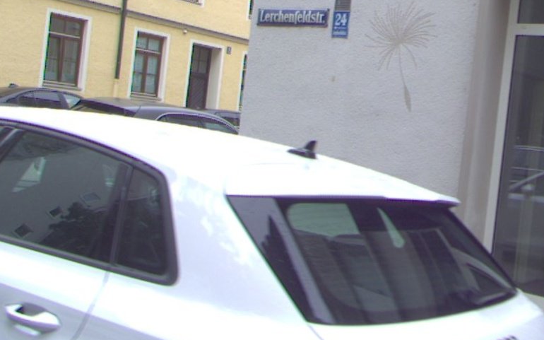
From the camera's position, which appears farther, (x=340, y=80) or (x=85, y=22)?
(x=85, y=22)

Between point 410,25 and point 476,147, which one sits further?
point 410,25

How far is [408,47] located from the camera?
6008mm

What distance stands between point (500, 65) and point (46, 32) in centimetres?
1762

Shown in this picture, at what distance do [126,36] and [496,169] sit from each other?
1869cm

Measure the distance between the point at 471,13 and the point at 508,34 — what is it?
1.20 feet

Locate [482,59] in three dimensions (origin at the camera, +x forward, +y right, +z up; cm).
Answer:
(544, 171, 86)

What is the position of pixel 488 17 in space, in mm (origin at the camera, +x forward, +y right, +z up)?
(5396, 1742, 1194)

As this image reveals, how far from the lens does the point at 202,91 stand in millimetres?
25990

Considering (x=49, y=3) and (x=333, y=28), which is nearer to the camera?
(x=333, y=28)

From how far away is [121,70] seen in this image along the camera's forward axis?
74.8 feet

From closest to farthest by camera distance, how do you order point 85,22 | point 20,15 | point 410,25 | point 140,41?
point 410,25, point 20,15, point 85,22, point 140,41

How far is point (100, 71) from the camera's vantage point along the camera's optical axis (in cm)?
2239

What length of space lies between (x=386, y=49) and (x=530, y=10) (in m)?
1.33

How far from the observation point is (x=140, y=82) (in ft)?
77.9

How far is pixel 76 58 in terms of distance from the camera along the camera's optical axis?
22.2m

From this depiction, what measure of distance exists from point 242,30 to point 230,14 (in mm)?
783

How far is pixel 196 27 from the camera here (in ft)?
81.2

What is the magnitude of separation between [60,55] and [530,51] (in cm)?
1791

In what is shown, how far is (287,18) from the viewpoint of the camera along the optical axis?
23.0 feet

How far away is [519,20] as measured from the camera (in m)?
5.61

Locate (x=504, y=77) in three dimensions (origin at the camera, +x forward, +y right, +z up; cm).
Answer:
(567, 197, 76)

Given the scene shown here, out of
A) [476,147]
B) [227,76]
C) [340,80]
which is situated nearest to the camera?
[476,147]
